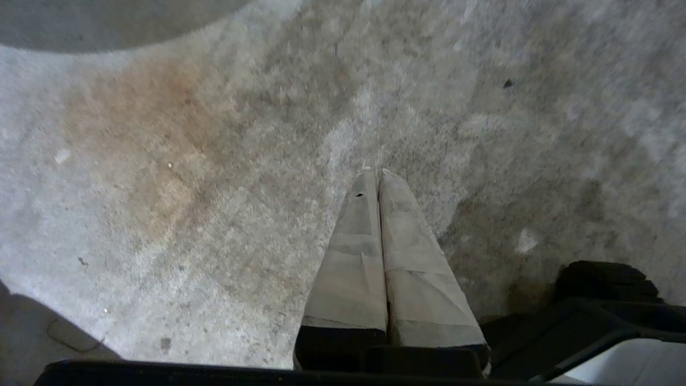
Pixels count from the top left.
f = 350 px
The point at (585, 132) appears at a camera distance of 49.3 centimetres.
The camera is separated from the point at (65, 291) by 57.0 centimetres.
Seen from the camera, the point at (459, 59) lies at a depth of 48.7 centimetres.
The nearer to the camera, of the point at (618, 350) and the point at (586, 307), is the point at (618, 350).
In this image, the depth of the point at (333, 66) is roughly 49.6 centimetres.
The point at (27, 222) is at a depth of 55.5 centimetres.
